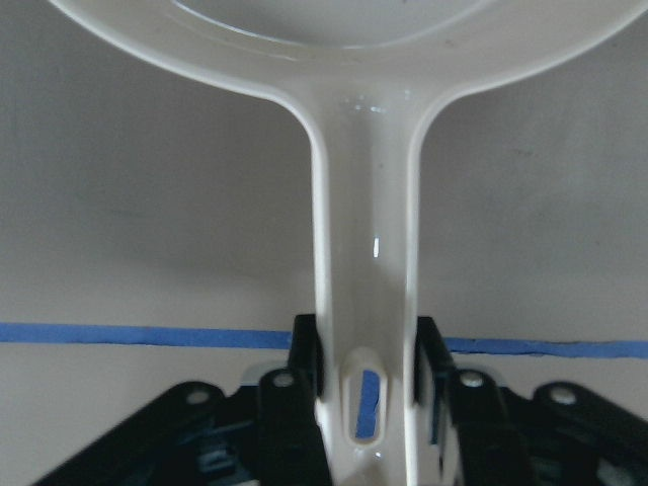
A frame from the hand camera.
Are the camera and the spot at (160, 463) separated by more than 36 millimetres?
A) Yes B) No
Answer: A
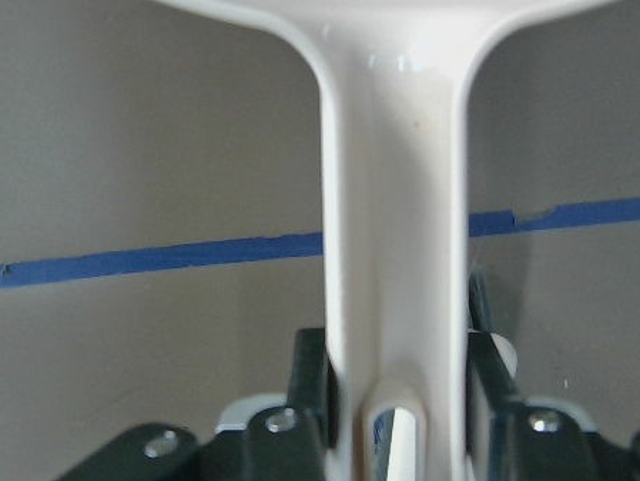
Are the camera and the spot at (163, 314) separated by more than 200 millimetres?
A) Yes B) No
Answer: A
